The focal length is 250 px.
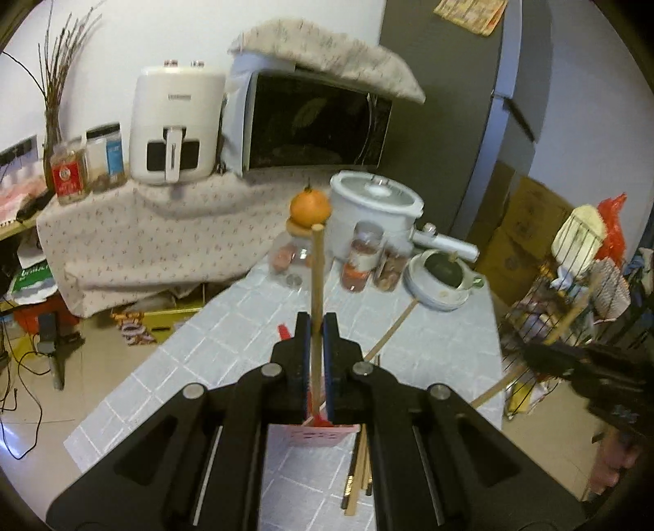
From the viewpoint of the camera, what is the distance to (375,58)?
1.661ft

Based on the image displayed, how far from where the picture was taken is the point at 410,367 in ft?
1.298

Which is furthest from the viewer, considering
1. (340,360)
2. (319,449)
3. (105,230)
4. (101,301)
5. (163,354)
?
(101,301)

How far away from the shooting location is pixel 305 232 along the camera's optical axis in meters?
0.472

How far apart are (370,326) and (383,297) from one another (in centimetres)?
9.5

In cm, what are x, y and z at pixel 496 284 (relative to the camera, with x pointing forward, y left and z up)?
(103.4, -91.9, -13.7)

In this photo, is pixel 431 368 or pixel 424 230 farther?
pixel 424 230

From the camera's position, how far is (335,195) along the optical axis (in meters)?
0.558

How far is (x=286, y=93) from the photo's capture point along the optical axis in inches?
18.81

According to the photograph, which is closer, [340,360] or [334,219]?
[340,360]

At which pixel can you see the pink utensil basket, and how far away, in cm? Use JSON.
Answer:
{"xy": [327, 436], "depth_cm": 23.0}

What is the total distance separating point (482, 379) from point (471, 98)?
0.801 m

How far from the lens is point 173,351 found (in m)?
0.340

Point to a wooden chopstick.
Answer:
[316, 282]

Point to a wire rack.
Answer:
[572, 294]

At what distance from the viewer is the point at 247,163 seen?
1.764 ft

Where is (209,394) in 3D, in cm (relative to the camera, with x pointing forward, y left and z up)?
(6.5, 3.4, -4.3)

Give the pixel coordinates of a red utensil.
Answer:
(282,332)

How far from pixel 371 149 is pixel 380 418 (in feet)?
2.543

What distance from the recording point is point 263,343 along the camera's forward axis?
0.395 m

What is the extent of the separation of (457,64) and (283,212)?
789 mm
